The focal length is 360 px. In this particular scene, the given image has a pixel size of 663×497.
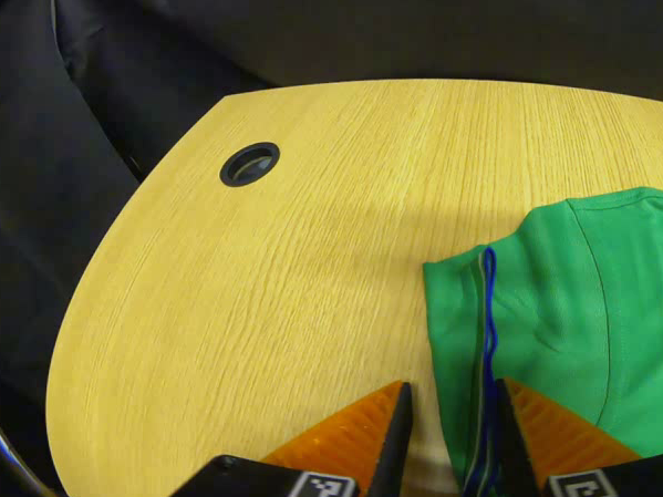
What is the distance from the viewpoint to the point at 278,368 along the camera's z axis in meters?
0.162

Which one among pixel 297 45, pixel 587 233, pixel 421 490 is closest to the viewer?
pixel 421 490

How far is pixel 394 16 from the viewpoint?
0.815 feet

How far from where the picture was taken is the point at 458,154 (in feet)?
0.728

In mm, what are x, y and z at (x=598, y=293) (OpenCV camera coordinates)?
(120, 25, 128)

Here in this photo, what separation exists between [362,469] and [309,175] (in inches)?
8.32

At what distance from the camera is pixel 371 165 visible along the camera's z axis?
239 millimetres

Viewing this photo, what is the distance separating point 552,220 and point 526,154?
77 mm

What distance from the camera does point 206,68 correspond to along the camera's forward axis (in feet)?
1.188

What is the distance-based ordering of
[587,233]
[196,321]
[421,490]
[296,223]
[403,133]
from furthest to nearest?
1. [403,133]
2. [296,223]
3. [196,321]
4. [587,233]
5. [421,490]

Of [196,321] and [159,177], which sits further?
[159,177]

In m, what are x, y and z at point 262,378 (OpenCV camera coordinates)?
(-0.038, 0.069, 0.162)

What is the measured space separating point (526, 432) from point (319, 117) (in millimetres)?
303

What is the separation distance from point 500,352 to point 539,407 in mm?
41

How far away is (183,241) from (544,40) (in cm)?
34.2

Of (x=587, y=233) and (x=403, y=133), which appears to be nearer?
(x=587, y=233)

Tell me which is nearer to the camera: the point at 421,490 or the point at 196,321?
the point at 421,490

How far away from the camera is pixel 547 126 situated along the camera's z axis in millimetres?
219

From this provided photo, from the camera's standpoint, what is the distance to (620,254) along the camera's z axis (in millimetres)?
134

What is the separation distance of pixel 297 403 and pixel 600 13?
372 mm

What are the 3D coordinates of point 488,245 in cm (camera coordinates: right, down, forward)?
(8.1, -0.2, 17.0)

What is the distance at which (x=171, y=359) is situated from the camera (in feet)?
0.597

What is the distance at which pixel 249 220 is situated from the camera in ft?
0.771
